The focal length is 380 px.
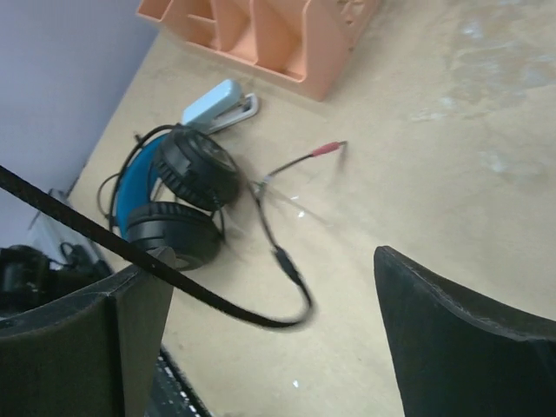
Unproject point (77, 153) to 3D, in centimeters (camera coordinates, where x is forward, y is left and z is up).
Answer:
(74.8, 39.9, 11.0)

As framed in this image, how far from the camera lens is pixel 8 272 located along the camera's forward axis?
0.456 m

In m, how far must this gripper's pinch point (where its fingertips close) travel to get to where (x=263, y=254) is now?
0.267

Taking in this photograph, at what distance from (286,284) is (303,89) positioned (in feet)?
0.693

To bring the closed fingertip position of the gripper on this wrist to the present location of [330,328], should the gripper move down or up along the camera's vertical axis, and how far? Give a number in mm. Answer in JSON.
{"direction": "down", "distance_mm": 93}

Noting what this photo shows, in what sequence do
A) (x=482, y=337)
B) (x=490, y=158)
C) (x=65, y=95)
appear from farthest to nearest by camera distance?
1. (x=65, y=95)
2. (x=490, y=158)
3. (x=482, y=337)

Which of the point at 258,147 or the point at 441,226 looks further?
the point at 258,147

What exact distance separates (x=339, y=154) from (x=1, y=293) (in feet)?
1.403

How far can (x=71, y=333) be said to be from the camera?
0.075 meters

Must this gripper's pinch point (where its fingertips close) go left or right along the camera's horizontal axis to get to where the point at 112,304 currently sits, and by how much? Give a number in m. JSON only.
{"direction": "left", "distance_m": 0.040}

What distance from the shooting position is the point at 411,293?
0.110 m

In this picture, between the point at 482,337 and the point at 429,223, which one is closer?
the point at 482,337

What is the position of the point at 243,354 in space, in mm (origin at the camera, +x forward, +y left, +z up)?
(393, 36, -154)

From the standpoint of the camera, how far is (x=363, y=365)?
12.58 inches

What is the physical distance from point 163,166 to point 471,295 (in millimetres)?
354

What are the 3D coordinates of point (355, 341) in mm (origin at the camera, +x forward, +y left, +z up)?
(329, -68, -117)

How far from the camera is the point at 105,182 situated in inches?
25.69

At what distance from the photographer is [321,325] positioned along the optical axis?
35.2cm

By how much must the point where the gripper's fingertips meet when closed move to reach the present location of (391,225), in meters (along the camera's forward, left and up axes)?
(0.191, -0.104, 0.002)

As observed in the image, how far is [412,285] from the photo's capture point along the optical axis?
4.28 inches

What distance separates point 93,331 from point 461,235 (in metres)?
0.291

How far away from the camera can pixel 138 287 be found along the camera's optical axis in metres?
0.109

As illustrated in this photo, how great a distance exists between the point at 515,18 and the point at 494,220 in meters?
0.181

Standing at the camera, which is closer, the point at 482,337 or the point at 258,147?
the point at 482,337

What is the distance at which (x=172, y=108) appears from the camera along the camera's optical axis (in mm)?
597

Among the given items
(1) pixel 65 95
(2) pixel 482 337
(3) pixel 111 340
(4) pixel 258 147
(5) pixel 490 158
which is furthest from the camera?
(1) pixel 65 95

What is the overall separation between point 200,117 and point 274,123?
9.9 cm
